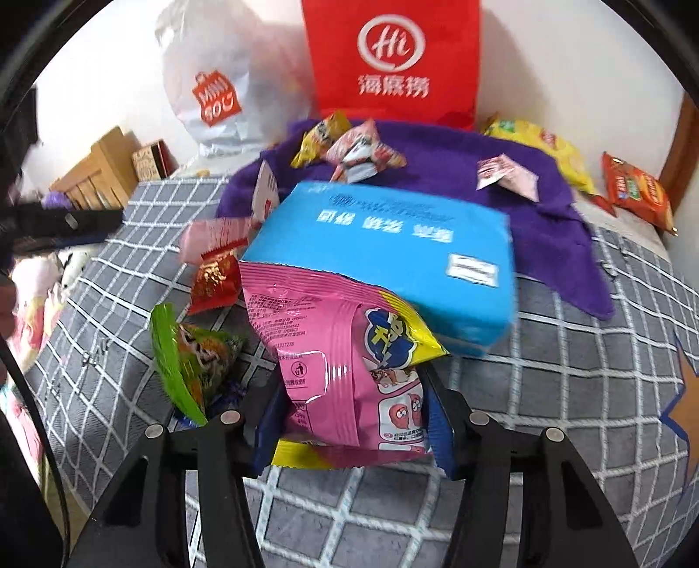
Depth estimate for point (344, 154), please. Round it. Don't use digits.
twenty-five centimetres
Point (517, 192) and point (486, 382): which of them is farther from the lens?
point (517, 192)
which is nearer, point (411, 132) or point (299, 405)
point (299, 405)
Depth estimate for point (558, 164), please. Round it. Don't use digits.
twenty-four centimetres
